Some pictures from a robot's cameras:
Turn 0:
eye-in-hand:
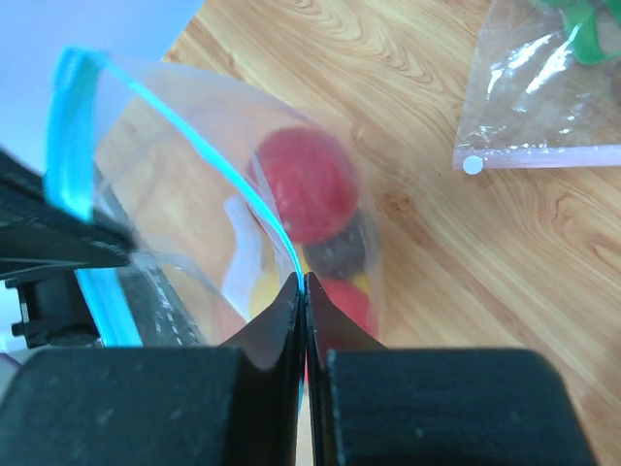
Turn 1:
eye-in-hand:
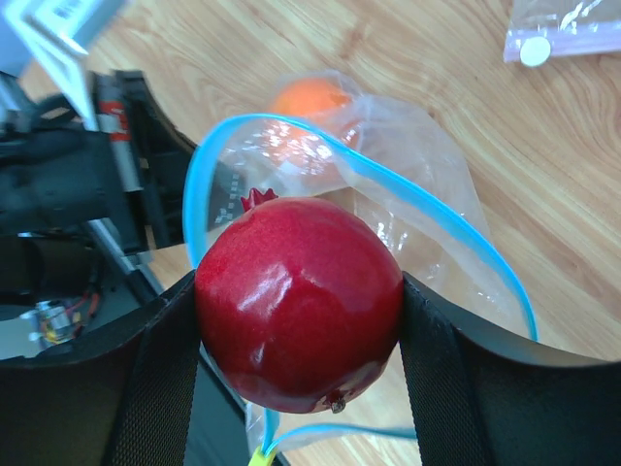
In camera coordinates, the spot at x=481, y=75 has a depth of 0.269 m.
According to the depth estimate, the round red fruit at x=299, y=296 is 0.105 m from the camera.
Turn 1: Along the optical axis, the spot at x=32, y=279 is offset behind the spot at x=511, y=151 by 0.051 m.
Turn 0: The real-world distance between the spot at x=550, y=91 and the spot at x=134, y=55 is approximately 0.551 m.
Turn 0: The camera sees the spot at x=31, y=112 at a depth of 0.540 m.
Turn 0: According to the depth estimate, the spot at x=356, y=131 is 0.403 m from the camera.
